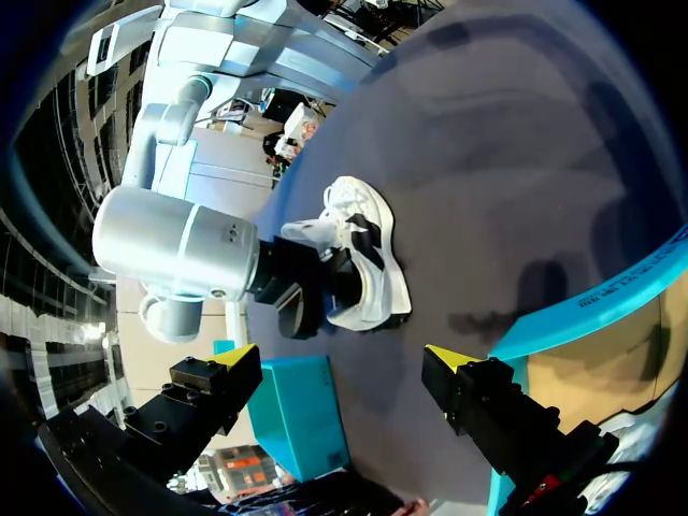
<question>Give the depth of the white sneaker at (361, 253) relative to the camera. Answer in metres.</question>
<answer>Its depth is about 0.329 metres.</answer>
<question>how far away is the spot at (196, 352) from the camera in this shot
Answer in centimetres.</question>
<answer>177.1 centimetres.</answer>
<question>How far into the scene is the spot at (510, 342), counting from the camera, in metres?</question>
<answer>0.129 metres from the camera.</answer>
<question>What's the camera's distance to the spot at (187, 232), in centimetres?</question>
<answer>17.8 centimetres or so.</answer>
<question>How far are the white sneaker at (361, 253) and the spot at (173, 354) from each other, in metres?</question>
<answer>Around 2.275 metres.</answer>
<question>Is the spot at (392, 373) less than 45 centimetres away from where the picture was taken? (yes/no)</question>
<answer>yes</answer>
